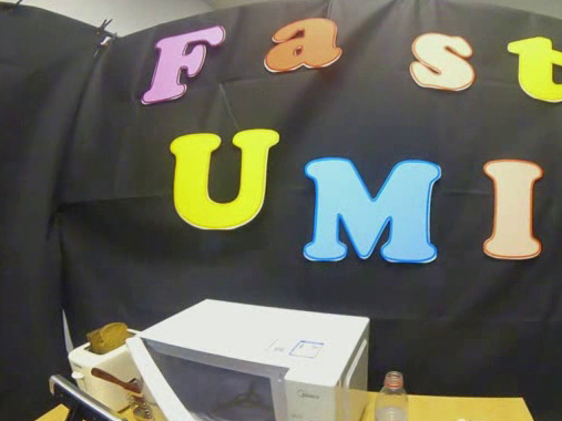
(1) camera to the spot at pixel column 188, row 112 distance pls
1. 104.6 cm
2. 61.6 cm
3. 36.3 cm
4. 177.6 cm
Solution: 1
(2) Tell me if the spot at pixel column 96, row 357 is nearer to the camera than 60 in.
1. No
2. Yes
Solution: 2
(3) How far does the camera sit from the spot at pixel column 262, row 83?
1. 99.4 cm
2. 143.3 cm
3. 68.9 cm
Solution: 1
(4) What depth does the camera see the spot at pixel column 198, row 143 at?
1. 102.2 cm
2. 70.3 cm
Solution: 1
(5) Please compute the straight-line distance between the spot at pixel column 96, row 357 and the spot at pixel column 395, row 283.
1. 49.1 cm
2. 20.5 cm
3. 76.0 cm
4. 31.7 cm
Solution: 3
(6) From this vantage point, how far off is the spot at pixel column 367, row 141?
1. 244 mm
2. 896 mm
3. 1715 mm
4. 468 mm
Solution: 2
